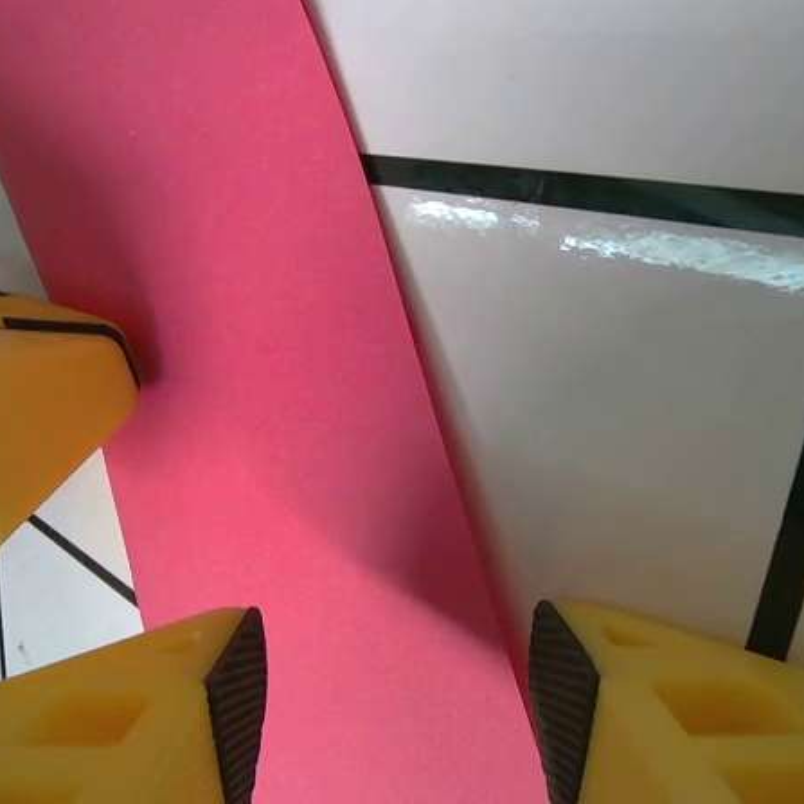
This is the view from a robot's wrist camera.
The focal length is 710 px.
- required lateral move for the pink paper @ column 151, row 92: Left
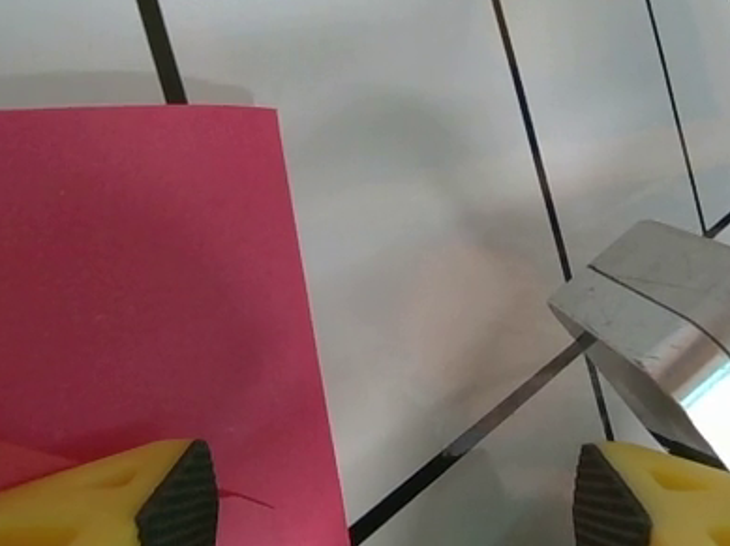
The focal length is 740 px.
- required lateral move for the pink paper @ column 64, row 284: Left
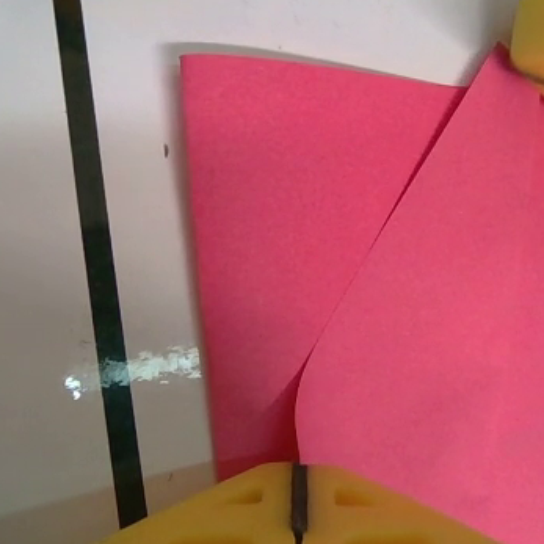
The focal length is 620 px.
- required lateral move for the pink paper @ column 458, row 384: Right
